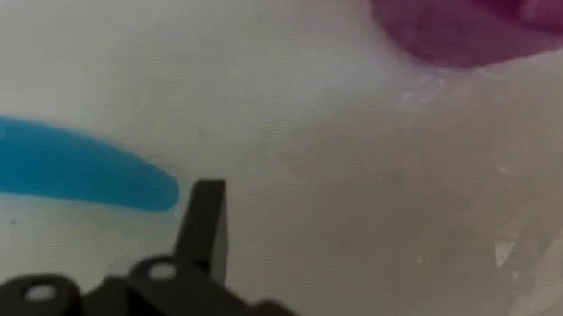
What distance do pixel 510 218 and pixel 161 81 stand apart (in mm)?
117

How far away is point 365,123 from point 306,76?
0.024 m

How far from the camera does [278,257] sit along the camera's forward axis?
20.9 cm

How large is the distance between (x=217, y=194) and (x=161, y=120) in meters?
0.069

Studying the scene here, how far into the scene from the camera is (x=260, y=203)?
0.210 meters

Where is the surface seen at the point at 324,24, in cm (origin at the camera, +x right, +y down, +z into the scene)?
(1.3, -4.3, 21.4)

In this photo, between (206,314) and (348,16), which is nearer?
(206,314)

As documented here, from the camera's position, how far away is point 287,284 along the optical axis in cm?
20.9

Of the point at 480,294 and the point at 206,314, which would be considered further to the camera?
the point at 480,294

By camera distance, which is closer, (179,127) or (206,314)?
(206,314)

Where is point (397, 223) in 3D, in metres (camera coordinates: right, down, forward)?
(0.036, 0.020, 0.212)

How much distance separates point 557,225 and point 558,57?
0.177 ft

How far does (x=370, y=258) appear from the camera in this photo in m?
0.211

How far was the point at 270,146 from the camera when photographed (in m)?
0.211

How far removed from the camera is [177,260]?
120 mm

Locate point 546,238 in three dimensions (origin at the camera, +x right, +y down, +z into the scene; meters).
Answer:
(0.083, 0.025, 0.215)

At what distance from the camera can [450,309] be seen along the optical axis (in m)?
0.211

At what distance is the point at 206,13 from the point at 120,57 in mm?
30

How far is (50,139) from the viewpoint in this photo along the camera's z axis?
205 millimetres

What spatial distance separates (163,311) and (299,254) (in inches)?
4.23

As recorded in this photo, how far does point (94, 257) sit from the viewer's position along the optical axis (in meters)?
0.205
